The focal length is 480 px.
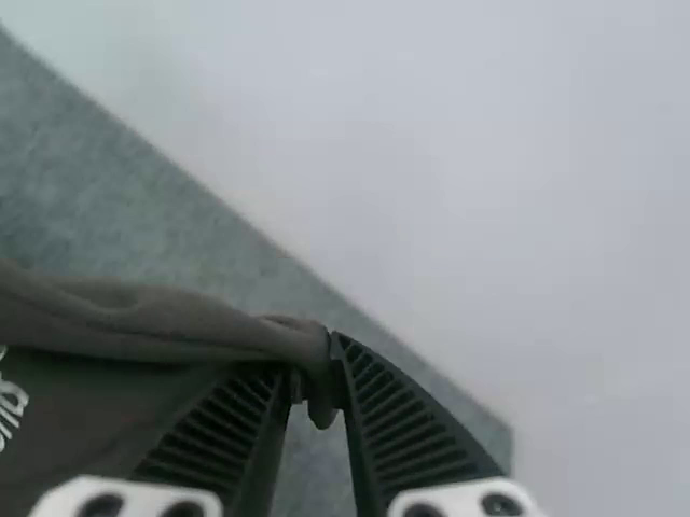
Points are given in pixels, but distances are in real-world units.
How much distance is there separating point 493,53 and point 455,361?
0.390m

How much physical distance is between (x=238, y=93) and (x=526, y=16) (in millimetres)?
278

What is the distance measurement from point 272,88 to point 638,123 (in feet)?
1.095

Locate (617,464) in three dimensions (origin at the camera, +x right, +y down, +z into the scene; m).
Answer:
(0.308, 0.243, 0.575)

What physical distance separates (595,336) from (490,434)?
0.221 m

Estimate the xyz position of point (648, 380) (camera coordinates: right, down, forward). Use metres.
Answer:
(0.342, 0.142, 0.570)

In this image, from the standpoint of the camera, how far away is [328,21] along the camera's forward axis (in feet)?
1.455

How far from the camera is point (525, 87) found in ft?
1.366

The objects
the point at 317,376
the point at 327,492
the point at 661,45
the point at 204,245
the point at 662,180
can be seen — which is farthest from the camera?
the point at 204,245

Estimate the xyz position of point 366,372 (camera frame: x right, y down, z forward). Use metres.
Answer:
(0.002, 0.026, 0.111)

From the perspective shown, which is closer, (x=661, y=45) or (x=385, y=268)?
(x=661, y=45)

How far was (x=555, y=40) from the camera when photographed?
39.1cm

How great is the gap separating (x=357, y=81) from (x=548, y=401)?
18.54 inches

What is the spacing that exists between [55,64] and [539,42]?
1.583 feet

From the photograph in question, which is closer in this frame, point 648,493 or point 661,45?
point 661,45

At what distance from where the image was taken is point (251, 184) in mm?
561

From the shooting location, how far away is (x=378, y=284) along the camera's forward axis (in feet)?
1.972

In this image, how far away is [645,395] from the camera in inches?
22.59

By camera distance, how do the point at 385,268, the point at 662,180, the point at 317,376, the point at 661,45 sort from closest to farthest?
1. the point at 317,376
2. the point at 661,45
3. the point at 662,180
4. the point at 385,268

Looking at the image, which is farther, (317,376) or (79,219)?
(79,219)

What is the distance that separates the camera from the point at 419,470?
0.273ft

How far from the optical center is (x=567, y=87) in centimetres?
40.6

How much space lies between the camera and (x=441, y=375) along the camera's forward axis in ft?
2.219
